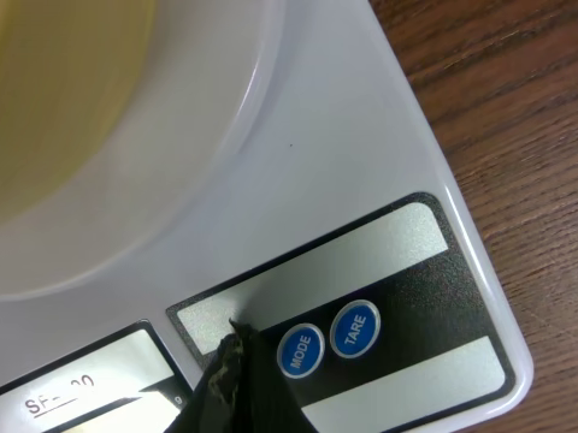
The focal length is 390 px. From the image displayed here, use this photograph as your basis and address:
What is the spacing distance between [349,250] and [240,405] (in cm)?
4.3

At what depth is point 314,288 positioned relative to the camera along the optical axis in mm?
93

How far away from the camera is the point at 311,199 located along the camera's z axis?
8.9 centimetres

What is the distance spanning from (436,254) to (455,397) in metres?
0.038

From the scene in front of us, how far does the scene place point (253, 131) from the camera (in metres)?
0.087

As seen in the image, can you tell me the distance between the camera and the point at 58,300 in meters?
0.095

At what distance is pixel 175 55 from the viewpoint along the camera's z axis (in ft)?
0.237

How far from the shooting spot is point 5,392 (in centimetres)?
10.1

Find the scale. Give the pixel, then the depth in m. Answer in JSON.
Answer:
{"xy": [348, 158], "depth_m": 0.088}

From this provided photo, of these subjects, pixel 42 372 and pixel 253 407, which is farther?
pixel 42 372

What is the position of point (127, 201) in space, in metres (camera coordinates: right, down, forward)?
(-0.034, -0.003, 0.079)

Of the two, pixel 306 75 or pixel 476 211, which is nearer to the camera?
pixel 306 75

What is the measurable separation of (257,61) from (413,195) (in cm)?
4.4

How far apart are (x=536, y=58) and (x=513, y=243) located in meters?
0.048

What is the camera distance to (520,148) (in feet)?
0.353

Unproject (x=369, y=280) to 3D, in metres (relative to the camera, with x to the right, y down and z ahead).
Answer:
(0.018, 0.015, 0.093)

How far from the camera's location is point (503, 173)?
0.109m

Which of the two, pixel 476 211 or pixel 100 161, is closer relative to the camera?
pixel 100 161
